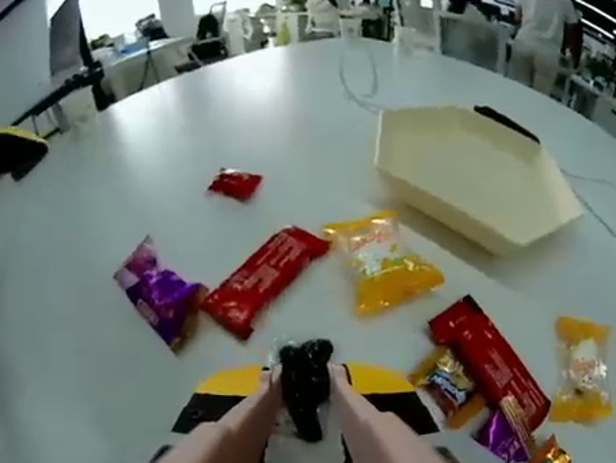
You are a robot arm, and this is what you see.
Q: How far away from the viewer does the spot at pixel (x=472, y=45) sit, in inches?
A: Approximately 45.1 inches.
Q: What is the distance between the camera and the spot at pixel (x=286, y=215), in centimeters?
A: Approximately 21.5 centimeters.
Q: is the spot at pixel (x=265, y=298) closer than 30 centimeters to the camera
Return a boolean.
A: True
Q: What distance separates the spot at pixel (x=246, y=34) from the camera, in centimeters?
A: Approximately 355.7 centimeters.
